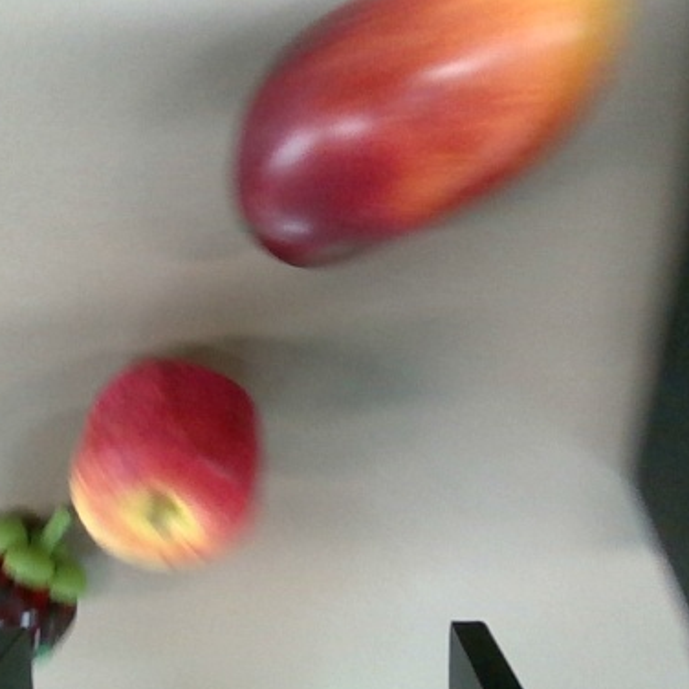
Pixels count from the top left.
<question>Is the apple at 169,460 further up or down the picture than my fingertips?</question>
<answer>up</answer>
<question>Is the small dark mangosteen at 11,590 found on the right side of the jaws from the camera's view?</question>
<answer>nope</answer>
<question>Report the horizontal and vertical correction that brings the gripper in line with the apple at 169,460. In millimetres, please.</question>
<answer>left: 30, up: 27</answer>
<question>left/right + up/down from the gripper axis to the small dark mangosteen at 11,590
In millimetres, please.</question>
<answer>left: 110, down: 45</answer>
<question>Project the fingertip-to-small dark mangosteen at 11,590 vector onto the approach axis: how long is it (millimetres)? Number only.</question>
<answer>138</answer>
